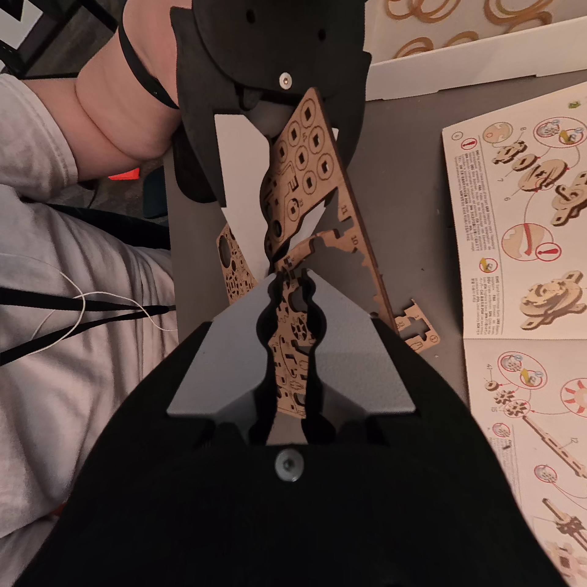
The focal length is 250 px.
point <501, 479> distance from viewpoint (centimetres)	5.1
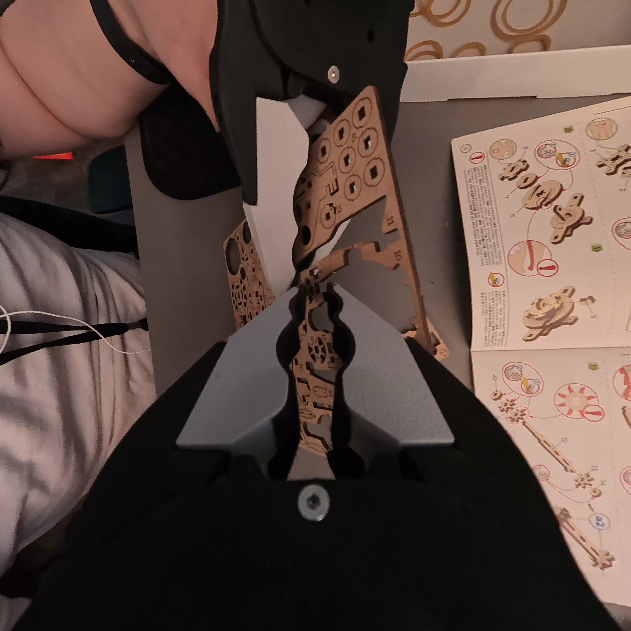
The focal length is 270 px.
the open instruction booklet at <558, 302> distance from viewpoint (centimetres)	16.0
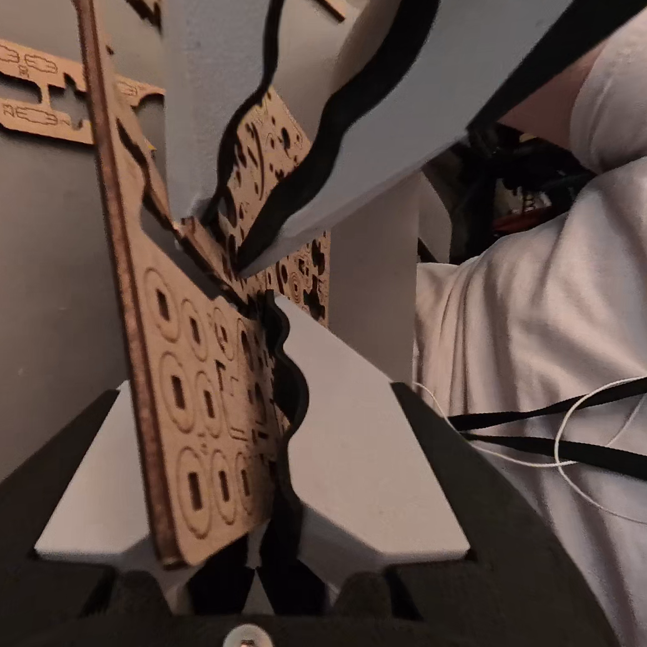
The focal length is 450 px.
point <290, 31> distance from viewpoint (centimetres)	24.9
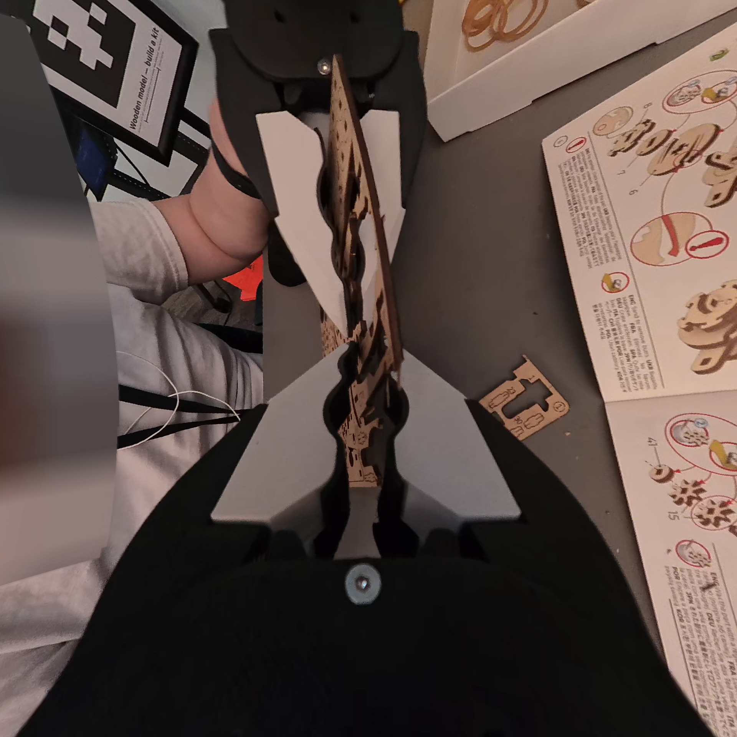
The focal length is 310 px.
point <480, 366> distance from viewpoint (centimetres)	17.7
